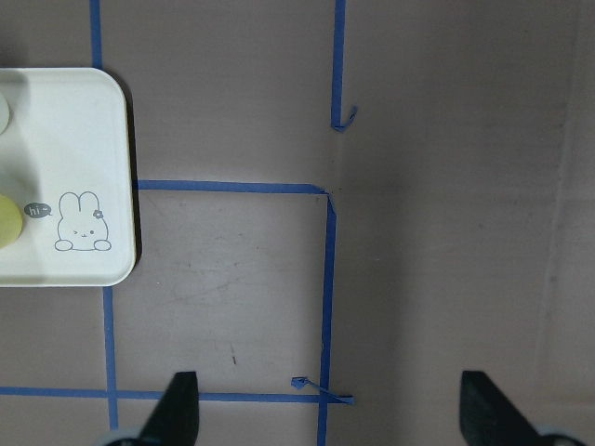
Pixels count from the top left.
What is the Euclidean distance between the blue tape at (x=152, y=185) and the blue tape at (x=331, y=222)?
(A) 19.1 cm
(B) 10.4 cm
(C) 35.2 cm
(A) 19.1 cm

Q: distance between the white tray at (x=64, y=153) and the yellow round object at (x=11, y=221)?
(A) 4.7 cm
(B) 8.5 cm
(B) 8.5 cm

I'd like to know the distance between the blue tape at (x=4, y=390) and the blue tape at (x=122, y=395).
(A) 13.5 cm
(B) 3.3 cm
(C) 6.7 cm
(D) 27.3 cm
(A) 13.5 cm

